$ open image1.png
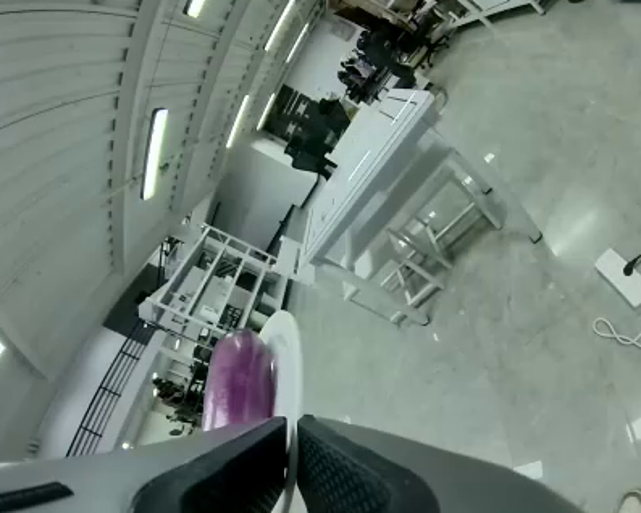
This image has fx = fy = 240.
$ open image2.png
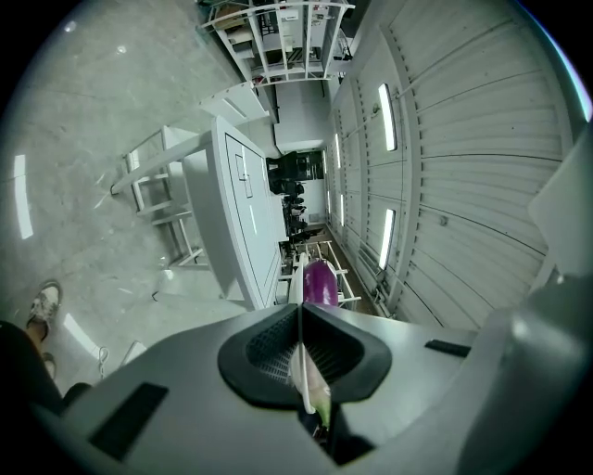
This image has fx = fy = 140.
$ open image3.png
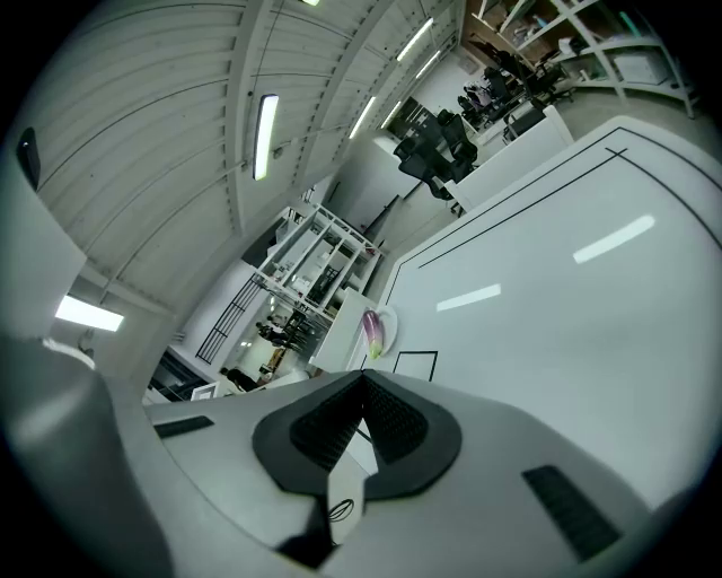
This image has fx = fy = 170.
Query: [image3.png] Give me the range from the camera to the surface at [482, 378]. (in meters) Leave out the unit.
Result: 0.16
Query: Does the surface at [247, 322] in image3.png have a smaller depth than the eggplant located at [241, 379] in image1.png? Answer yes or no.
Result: No.
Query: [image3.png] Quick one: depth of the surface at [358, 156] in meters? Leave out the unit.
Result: 4.07
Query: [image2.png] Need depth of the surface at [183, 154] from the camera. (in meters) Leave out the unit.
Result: 0.35
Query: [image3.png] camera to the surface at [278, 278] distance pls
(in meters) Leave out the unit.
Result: 2.52
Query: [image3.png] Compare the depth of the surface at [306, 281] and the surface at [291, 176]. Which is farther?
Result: surface at [291, 176]
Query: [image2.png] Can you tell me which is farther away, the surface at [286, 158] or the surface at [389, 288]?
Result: surface at [389, 288]
